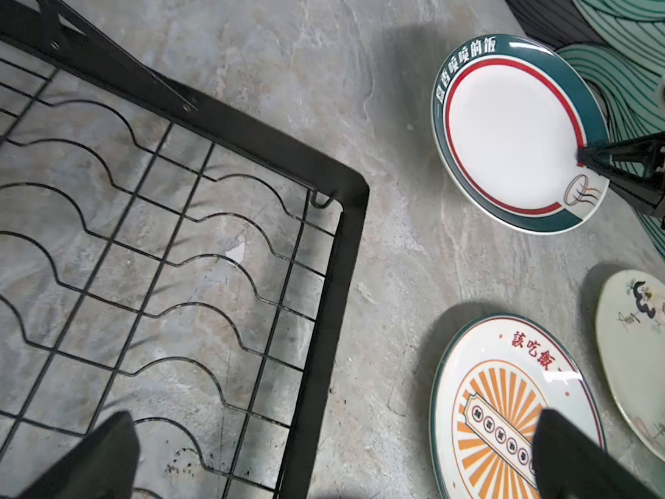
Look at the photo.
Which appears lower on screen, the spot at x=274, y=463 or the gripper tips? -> The spot at x=274, y=463.
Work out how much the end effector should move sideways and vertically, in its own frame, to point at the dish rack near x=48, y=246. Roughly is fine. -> Left: 0.19 meters and down: 0.07 meters.
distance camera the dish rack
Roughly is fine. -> 0.27 meters.
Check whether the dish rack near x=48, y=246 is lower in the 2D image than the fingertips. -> No.
